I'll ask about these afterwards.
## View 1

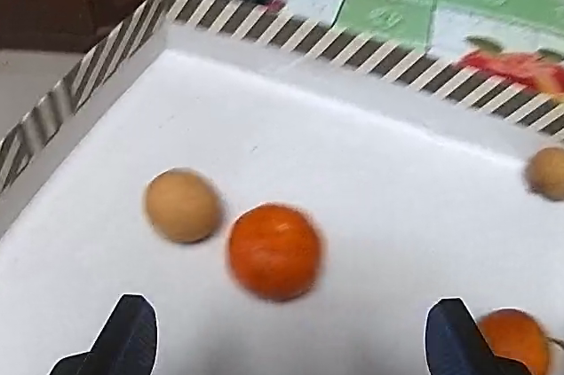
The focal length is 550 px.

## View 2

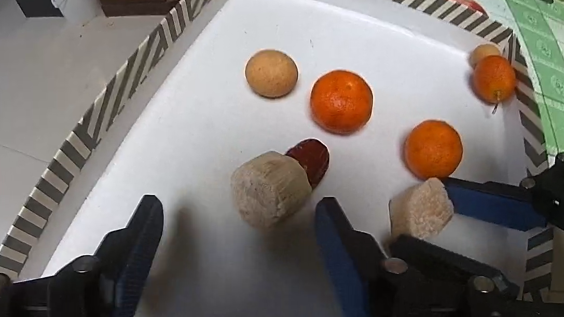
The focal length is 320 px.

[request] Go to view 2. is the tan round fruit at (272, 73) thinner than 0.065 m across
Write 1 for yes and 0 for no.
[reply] 1
